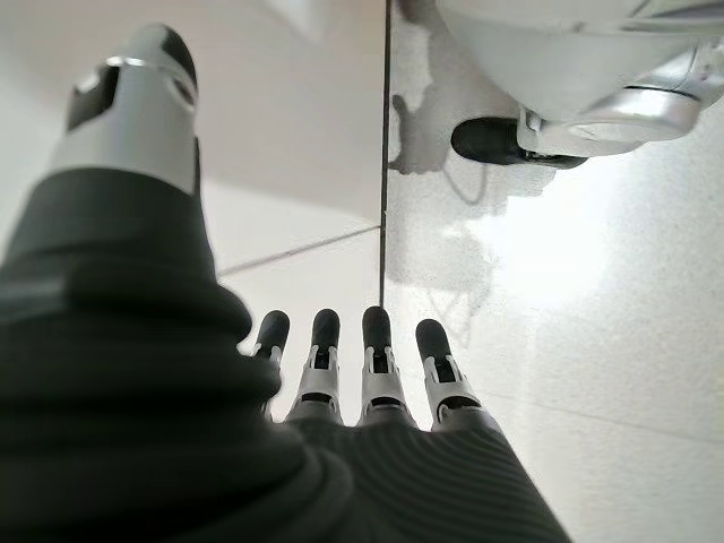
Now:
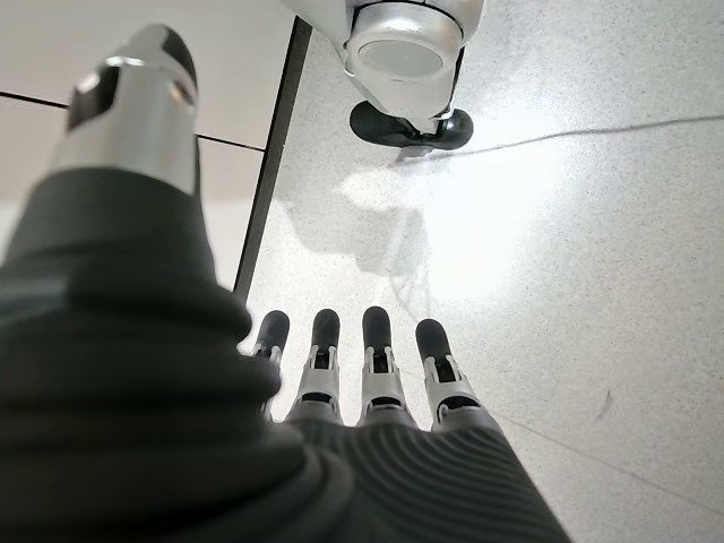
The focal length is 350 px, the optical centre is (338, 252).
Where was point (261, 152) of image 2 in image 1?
[378, 228]
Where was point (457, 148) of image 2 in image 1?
[581, 164]
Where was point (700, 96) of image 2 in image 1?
out of view
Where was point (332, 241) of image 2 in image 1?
[460, 291]
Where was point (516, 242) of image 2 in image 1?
[686, 246]
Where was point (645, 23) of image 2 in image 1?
out of view
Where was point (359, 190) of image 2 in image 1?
[477, 233]
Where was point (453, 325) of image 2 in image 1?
[634, 353]
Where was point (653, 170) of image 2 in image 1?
out of view
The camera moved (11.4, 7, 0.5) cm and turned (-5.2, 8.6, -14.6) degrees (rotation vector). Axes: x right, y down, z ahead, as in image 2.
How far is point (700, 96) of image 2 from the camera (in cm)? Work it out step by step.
Match in image 1: out of view, so can't triangulate
Estimated depth ≈ 48.3 cm
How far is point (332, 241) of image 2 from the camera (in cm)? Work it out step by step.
Match in image 1: (460, 291)
Lens distortion: small
With the camera's turn undone = (460, 291) rotated by (5.2, -8.6, 14.6) degrees = (394, 280)
Shift in x = 394 − 332 = 62 px
Pixels from centre = 394 − 338 = 56 px
Depth = (focal length × move right − pixels from centre × move ahead) ÷ shift = (350 × 11.4 − 56 × 0.5) ÷ 62 = (3990 − 28) ÷ 62 = 3962 ÷ 62 = 63.9 cm
